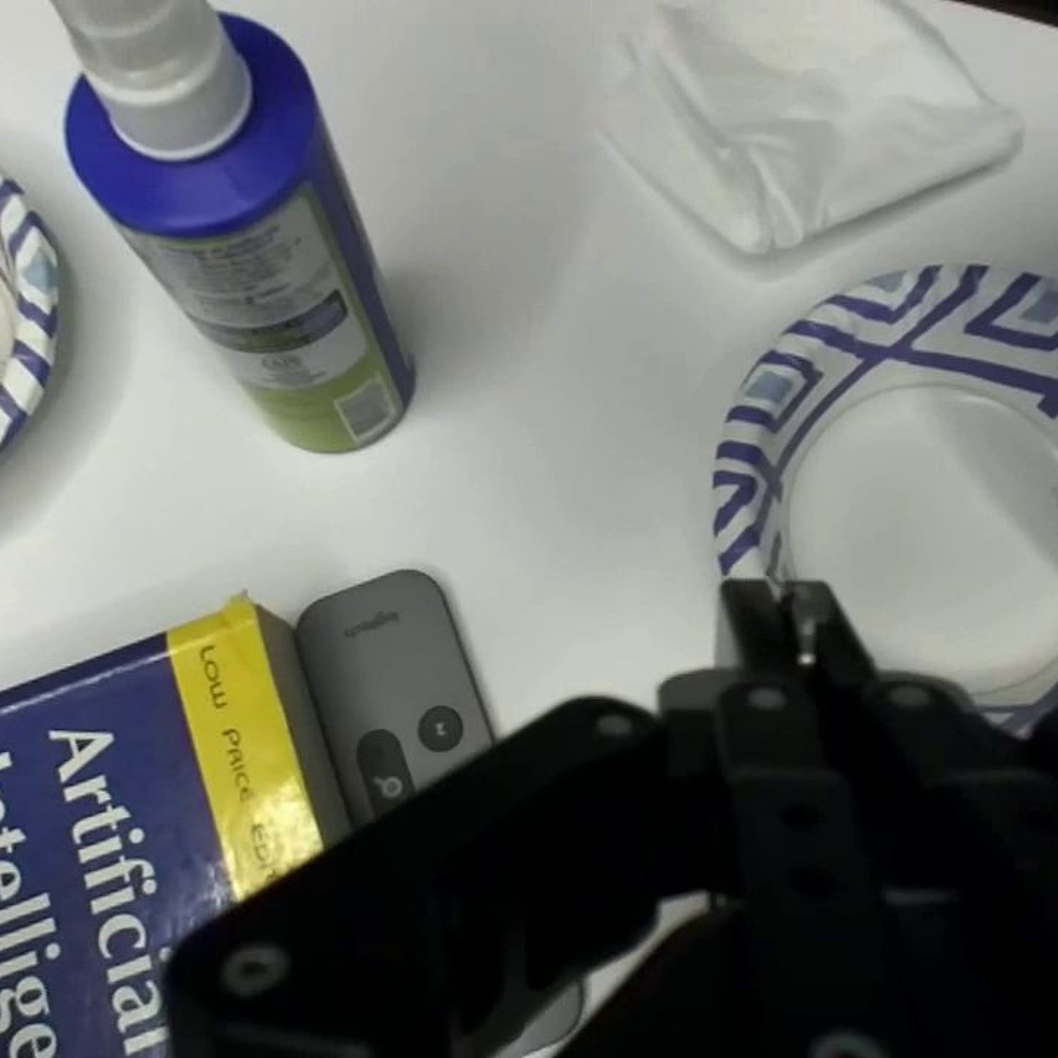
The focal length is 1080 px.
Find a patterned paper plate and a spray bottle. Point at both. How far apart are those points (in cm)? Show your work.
Patterned paper plate: at (989, 509), depth: about 33.4 cm
Spray bottle: at (199, 149), depth: about 20.9 cm
Gap across the image: about 21.2 cm
Depth gap = 33.4 - 20.9 = 12.5 cm
Total distance = sqrt(gap across the image^2 + depth gap^2) = sqrt(21.2^2 + 12.5^2) = 24.6 cm
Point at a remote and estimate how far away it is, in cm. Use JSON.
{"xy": [382, 648], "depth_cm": 31.9}
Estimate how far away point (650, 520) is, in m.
0.336
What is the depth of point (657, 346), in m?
0.351
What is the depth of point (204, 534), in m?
0.336
